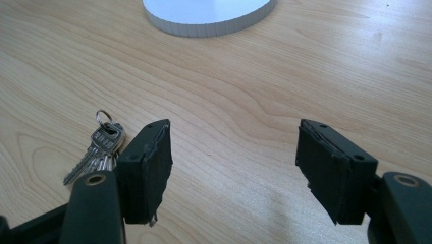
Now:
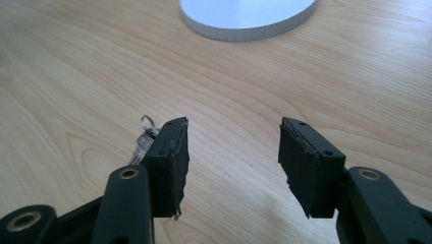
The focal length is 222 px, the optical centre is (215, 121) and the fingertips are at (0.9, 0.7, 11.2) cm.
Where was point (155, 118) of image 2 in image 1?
[113, 114]
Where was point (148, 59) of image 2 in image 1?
[109, 56]
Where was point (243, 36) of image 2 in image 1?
[204, 31]
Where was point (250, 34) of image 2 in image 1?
[211, 29]
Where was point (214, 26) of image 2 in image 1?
[176, 22]
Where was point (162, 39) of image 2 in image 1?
[124, 36]
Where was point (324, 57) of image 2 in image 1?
[282, 50]
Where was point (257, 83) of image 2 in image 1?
[217, 76]
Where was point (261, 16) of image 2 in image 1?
[220, 13]
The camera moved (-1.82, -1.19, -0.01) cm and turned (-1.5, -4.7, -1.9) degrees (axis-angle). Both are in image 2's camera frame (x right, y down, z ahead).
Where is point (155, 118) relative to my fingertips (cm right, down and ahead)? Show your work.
In image 1: (113, 114)
Lens distortion: small
With the camera's turn undone = (113, 114) rotated by (1.5, 4.7, 1.9) degrees = (135, 106)
Disparity in x = 135 − 155 = -20 px
Pixels from centre = 135 − 215 = -80 px
Depth = (focal length × move right − pixels from centre × move ahead) ÷ disparity = (222 × (-1.82) − (-80) × (-0.01)) ÷ (-20) = (-404.04 − 0.8) ÷ (-20) = -404.84 ÷ (-20) = 20.2 cm
Right of the camera = (x − centre x) × depth ÷ focal length = (155 − 215) × 20.2 ÷ 222 = -5.5 cm
Down from the camera = (y − centre y) × depth ÷ focal length = (118 − 121) × 20.2 ÷ 222 = -0.3 cm
Offset = (right, down, depth) − fingertips = (-5.5, -0.3, 20.2) − (0.9, 0.7, 11.2) = (-6.4, -1.0, 9.0) cm
If I closed now, would that point be between the fingertips? no
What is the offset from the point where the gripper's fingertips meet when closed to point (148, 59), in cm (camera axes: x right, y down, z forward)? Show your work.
In image 1: (109, 56)
Lens distortion: small
With the camera's turn undone = (109, 56) rotated by (1.5, 4.7, 1.9) degrees = (132, 49)
Disparity in x = 132 − 148 = -16 px
Pixels from centre = 132 − 215 = -83 px
Depth = (focal length × move right − pixels from centre × move ahead) ÷ disparity = (222 × (-1.82) − (-83) × (-0.01)) ÷ (-16) = (-404.04 − 0.83) ÷ (-16) = -404.87 ÷ (-16) = 25.3 cm
Right of the camera = (x − centre x) × depth ÷ focal length = (148 − 215) × 25.3 ÷ 222 = -7.6 cm
Down from the camera = (y − centre y) × depth ÷ focal length = (59 − 121) × 25.3 ÷ 222 = -7.1 cm
Offset = (right, down, depth) − fingertips = (-7.6, -7.1, 25.3) − (0.9, 0.7, 11.2) = (-8.5, -7.8, 14.1) cm
If I closed now, would that point be between the fingertips? no
